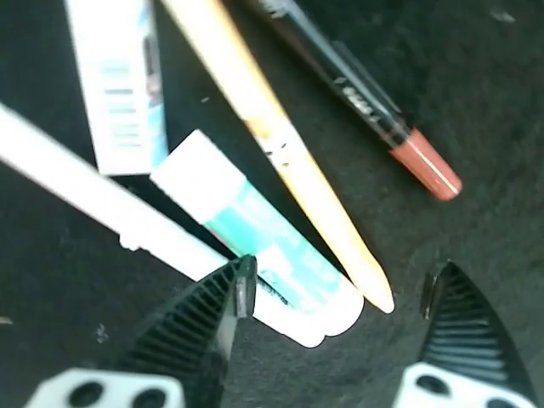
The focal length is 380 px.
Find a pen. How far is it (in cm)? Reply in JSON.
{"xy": [329, 59], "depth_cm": 10.6}
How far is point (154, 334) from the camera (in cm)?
9.1
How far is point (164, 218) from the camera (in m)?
0.128
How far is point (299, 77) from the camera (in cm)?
11.5
